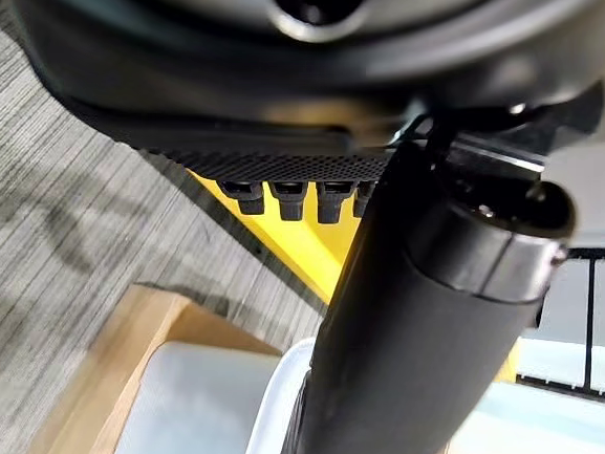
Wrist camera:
> Distance of point [103, 212] from the lens, in millimeters? Answer in JSON.
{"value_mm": 655}
> Checking: how far is point [194, 252] from my camera right now, in millimeters? Answer in JSON.
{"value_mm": 830}
> So is point [103, 320] further from the camera than 800 mm, would you say? Answer in JSON.
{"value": false}
> Determine whether point [450, 331] is positioned farther from the camera than point [146, 381]. Answer in JSON.
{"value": false}
> How far is it from point [103, 320] over to point [146, 381], in millimeters? Answer in JSON.
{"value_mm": 246}
> camera to point [302, 397] distance pls
Use millimeters. Answer in JSON.
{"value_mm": 109}
> What's the depth of point [477, 348] in this frame, in millimeters? Answer in JSON.
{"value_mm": 72}
> Quick check: how far is point [477, 348] from point [450, 331], in millimeters? Answer in JSON.
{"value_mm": 9}
